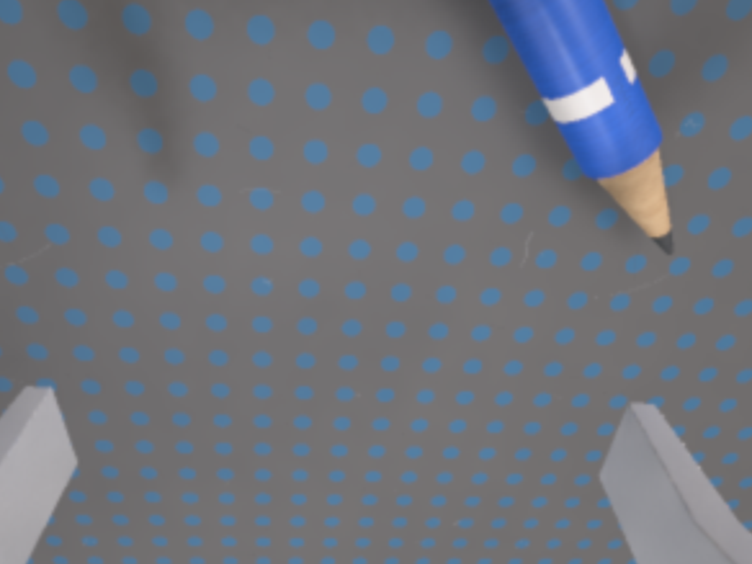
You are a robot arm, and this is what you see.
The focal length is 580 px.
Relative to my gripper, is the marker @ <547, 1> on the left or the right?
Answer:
right
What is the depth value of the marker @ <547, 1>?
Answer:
about 4.1 in
